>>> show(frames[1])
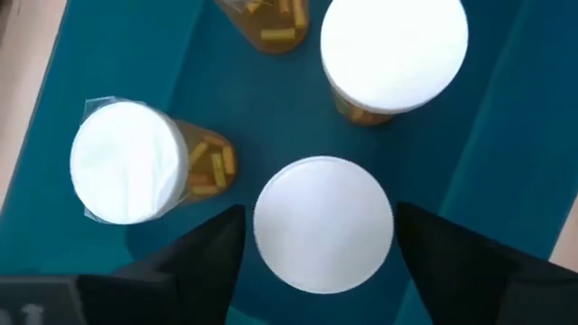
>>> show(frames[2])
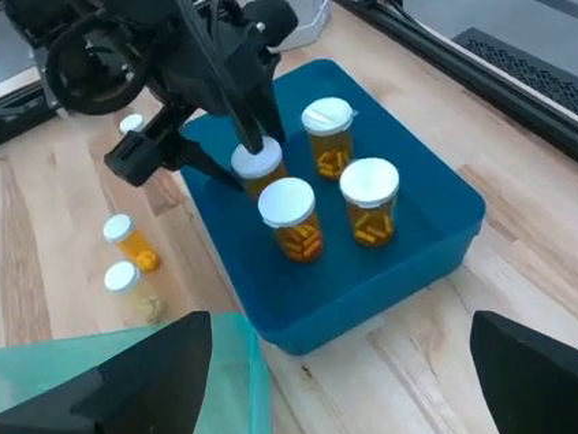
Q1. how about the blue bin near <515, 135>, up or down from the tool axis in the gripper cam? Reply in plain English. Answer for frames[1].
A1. Per the wrist feed, pointing the jaws at the blue bin near <515, 135> needs a move up.

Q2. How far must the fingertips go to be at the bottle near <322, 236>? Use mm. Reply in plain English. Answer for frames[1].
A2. The bottle near <322, 236> sits 17 millimetres from the gripper's fingertips.

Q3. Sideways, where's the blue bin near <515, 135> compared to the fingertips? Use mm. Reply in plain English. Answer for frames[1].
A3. For the fingers to line up with the blue bin near <515, 135>, the hand should shift 88 millimetres right.

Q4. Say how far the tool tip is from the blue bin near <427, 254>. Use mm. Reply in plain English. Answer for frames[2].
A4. The straight-line distance between the gripper tips and the blue bin near <427, 254> is 209 millimetres.

